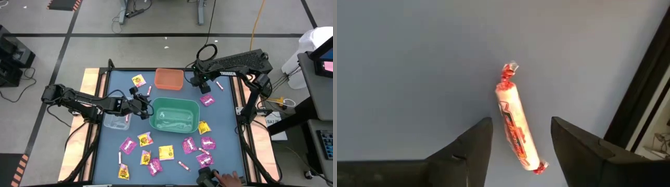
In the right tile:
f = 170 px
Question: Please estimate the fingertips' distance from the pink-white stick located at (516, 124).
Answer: Around 1.3cm, I'd say.

